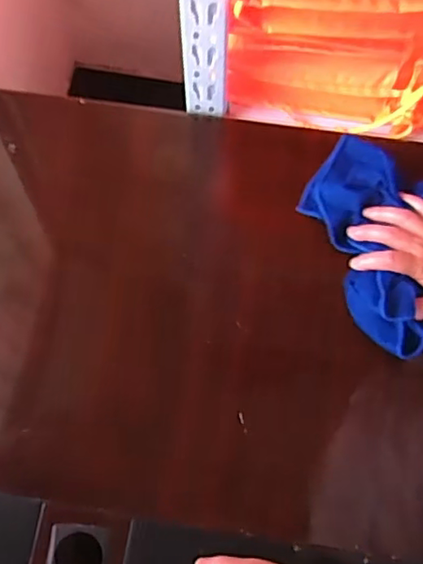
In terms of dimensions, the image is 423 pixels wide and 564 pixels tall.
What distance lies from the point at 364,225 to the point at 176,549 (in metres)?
0.408

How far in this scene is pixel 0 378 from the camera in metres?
2.090

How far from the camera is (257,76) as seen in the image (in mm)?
742

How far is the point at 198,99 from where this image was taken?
752mm

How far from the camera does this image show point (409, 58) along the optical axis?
2.146 feet

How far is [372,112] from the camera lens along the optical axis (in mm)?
768

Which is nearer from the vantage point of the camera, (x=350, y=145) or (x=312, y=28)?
(x=312, y=28)

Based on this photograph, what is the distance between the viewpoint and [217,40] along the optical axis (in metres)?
0.660

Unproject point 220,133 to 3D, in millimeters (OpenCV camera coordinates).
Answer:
(11, -188, 759)

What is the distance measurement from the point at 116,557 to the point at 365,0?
0.585 metres

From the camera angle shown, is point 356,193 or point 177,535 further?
point 356,193

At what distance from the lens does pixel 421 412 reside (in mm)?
724

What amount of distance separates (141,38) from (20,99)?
2.859 feet

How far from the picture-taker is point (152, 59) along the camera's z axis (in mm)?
1572

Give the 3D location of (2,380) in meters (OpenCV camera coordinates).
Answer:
(-0.776, 0.366, 2.098)

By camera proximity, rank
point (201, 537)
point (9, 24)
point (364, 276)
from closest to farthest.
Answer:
point (201, 537)
point (364, 276)
point (9, 24)

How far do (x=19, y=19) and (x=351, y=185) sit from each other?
3.643 ft

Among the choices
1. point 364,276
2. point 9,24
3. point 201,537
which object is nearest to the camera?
point 201,537

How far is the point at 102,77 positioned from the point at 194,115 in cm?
93.4

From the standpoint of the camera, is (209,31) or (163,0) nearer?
(209,31)

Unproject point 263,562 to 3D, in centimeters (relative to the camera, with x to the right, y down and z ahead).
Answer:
(5.1, 27.6, 55.0)

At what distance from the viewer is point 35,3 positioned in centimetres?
142.5

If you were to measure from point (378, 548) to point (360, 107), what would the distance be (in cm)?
54.6
